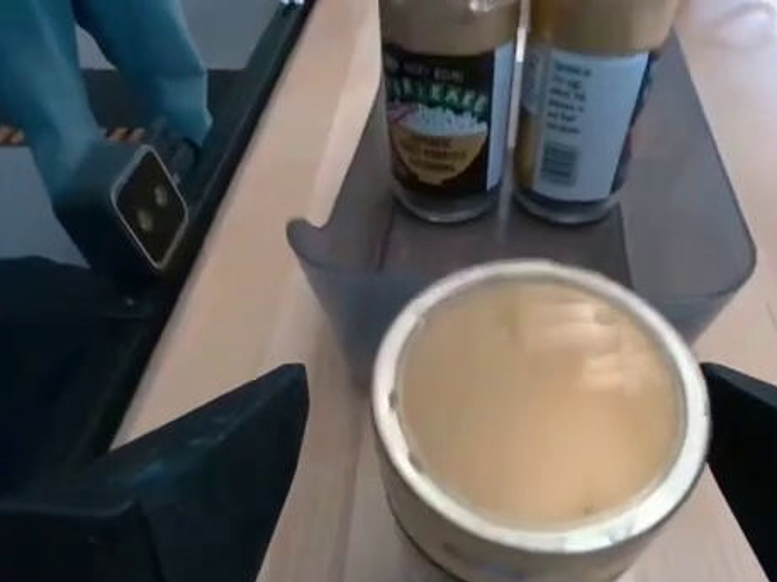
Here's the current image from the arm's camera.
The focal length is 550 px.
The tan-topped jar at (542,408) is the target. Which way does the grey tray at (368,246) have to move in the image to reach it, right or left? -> right
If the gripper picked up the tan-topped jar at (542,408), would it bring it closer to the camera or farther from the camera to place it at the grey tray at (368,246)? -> farther
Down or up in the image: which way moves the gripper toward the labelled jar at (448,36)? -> up
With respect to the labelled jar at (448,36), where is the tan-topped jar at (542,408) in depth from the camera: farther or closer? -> closer
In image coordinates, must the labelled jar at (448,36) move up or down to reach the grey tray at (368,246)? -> down
